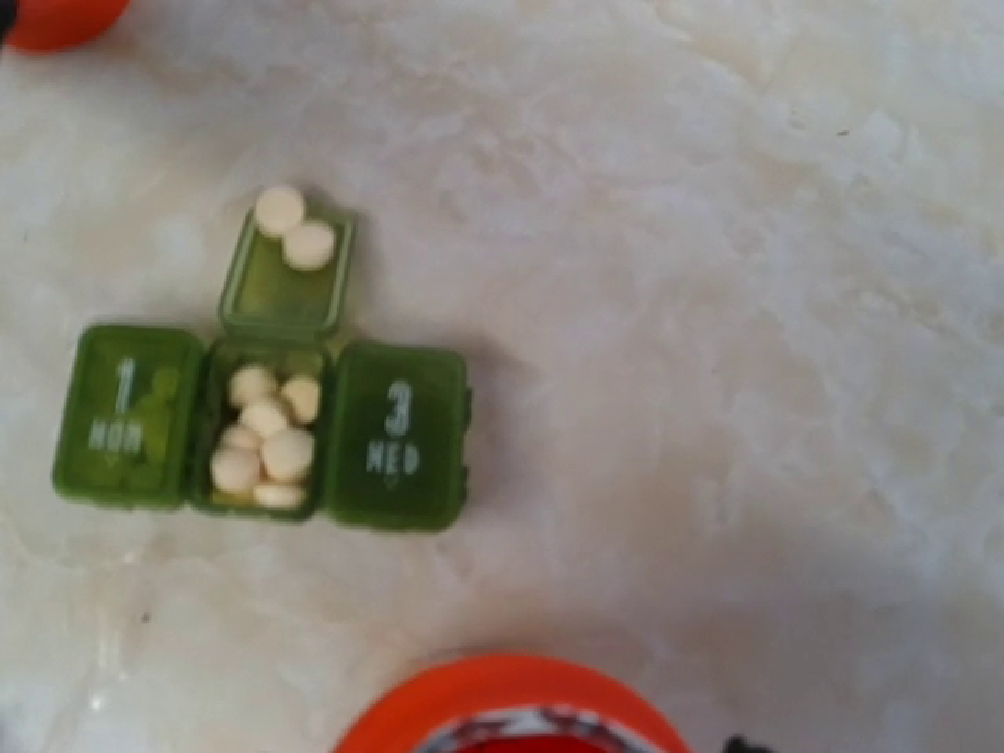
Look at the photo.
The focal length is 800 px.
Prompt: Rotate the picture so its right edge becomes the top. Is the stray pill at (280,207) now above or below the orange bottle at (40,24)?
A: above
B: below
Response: A: above

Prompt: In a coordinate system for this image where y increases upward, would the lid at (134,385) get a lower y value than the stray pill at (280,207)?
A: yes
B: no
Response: A: yes

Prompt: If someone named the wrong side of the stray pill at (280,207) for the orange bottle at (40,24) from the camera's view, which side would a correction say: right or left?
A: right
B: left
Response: B: left

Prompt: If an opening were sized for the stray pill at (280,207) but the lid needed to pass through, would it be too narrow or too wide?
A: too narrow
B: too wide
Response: A: too narrow

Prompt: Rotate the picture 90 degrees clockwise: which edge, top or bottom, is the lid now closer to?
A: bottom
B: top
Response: B: top

